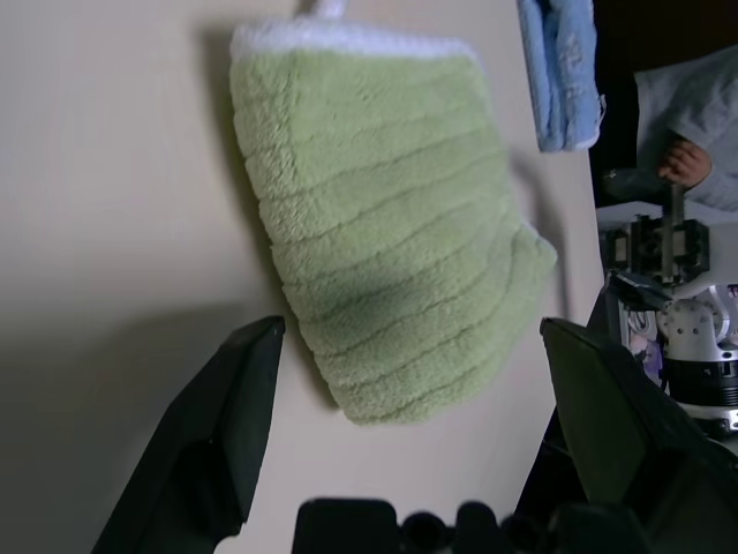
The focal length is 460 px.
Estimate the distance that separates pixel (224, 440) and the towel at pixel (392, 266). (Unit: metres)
around 0.095 m

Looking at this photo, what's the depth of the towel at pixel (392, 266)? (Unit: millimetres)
around 159 mm

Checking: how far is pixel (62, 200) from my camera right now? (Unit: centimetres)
around 10.1 cm

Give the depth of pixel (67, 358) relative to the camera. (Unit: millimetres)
around 101 mm

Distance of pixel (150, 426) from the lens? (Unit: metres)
around 0.116 m

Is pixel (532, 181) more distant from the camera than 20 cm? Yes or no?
yes

